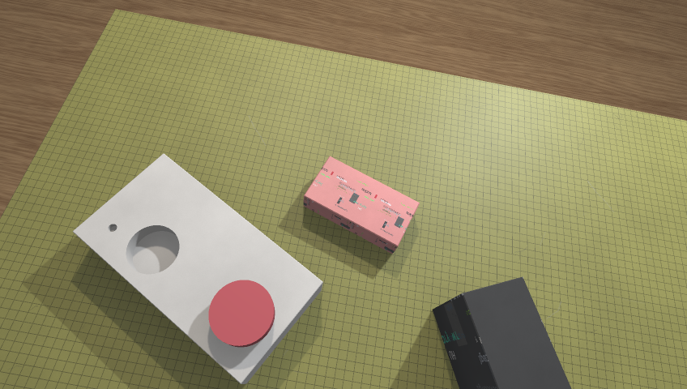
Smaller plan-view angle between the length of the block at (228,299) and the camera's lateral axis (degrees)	38°
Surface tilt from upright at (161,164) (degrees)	90°
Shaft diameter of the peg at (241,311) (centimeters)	5 cm
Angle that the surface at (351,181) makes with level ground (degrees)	0°
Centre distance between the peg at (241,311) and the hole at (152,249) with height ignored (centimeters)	10 cm
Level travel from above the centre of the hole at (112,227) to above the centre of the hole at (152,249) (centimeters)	4 cm
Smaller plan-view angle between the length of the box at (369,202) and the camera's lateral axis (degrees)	28°
